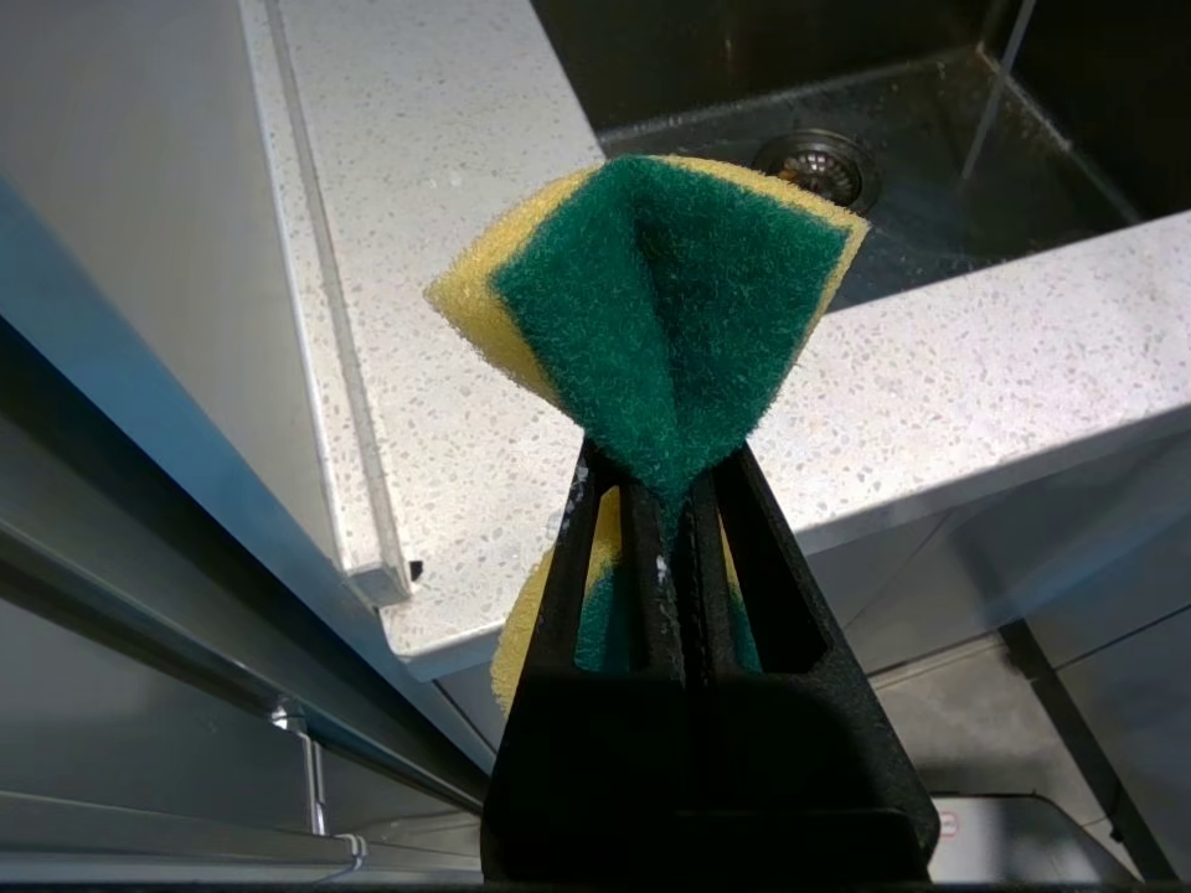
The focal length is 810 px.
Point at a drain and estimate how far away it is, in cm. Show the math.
Location: (818, 159)
Edges: (770, 140), (876, 185)
Size in the image = √((876 - 770)² + (185 - 140)²) = 115 px
True size ≈ 10.9 cm
Depth = focal length · true size / size in the image = 810 · 10.9 / 115 = 76.8 cm
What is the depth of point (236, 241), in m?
0.28
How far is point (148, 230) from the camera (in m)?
0.19
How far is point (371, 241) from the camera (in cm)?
42.0
